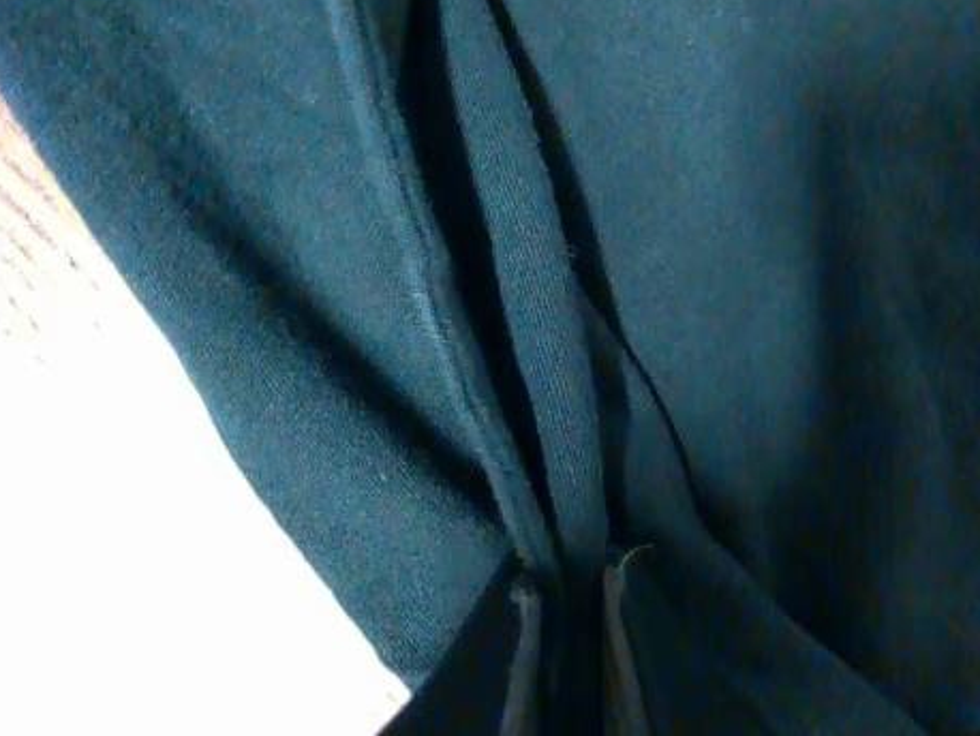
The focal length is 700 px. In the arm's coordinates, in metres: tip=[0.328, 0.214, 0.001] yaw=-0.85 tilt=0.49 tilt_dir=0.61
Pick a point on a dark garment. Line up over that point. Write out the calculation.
Dark garment: pixel (692, 283)
Spot straight below the gripper: (562, 599)
Gap right in the image: about 0.020 m
Gap up in the image: about 0.045 m
Image right, in the arm's axes = (cos(yaw), sin(yaw)) = (cos(-0.85), sin(-0.85)) = (0.660, -0.751)
Image up, in the arm's axes = (-sin(yaw), cos(yaw)) = (0.751, 0.660)
Move = gap right * image right + gap up * image up = 0.020 * (0.660, -0.751) + 0.045 * (0.751, 0.660) = (0.047, 0.015) m
Target = tip + move = (0.328, 0.214) + (0.047, 0.015) = (0.375, 0.229) m
Length of the move = sqrt(0.047^2 + 0.015^2) = 0.049 m
Lined up before moving (within 0.02 m)? 0.049 >= 0.02, so no
